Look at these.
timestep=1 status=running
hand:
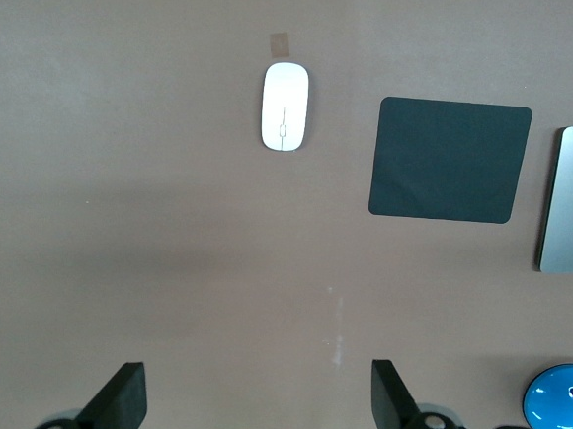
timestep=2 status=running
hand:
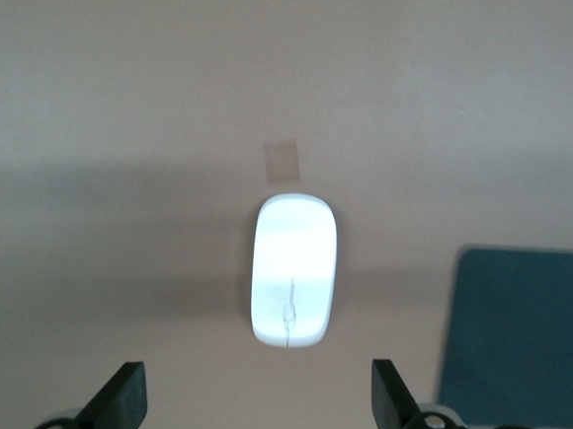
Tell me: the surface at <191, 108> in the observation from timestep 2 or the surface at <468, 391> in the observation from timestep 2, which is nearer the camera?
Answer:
Depth-wise, of the surface at <191, 108> in the observation from timestep 2 and the surface at <468, 391> in the observation from timestep 2, the nearer is the surface at <191, 108> in the observation from timestep 2.
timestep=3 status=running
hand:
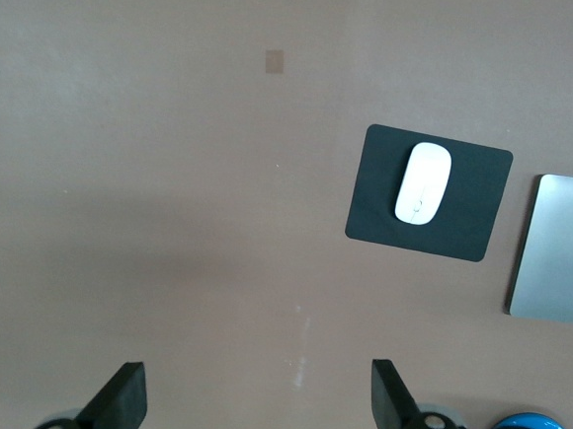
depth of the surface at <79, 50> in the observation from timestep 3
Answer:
The surface at <79, 50> in the observation from timestep 3 appears at a camera distance of 51.2 cm.
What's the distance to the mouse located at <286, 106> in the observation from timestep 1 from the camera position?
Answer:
The mouse located at <286, 106> in the observation from timestep 1 appears at a camera distance of 51.1 cm.
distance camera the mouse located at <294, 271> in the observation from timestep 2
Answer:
The distance from the camera to the mouse located at <294, 271> in the observation from timestep 2 is 28.1 cm.
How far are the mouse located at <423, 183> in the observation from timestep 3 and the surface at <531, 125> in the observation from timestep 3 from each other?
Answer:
The straight-line distance between the mouse located at <423, 183> in the observation from timestep 3 and the surface at <531, 125> in the observation from timestep 3 is 17.0 cm.
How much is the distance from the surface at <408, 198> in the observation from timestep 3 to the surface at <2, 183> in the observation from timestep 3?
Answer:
The real-world distance between the surface at <408, 198> in the observation from timestep 3 and the surface at <2, 183> in the observation from timestep 3 is approximately 57.4 cm.
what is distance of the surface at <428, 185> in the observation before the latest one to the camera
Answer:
The range from the camera to the surface at <428, 185> in the observation before the latest one is 28.3 cm.
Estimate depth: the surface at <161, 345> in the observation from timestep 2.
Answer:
The surface at <161, 345> in the observation from timestep 2 lies at roughly 29.3 cm from the camera.
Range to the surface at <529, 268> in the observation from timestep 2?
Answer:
The scene depth at the surface at <529, 268> in the observation from timestep 2 is 29.7 cm.
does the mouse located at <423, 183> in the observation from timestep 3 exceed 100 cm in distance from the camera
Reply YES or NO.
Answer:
NO
